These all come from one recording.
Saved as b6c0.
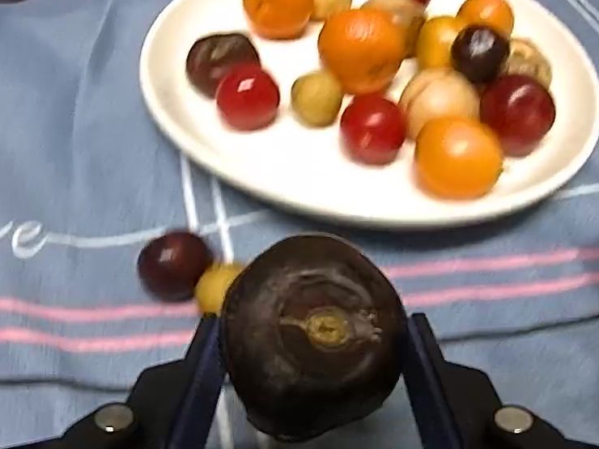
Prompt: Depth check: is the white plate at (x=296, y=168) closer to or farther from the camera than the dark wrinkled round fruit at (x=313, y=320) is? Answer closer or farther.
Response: Farther

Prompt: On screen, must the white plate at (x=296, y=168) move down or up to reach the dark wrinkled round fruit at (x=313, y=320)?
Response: Down

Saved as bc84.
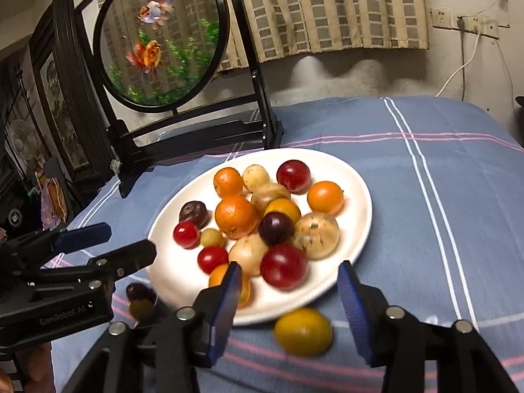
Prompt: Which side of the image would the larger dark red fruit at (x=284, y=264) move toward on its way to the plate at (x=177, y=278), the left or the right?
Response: Left

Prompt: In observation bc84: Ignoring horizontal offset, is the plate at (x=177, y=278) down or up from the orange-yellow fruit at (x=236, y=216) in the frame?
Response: Down

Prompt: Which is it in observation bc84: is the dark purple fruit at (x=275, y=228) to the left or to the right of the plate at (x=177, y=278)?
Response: Right

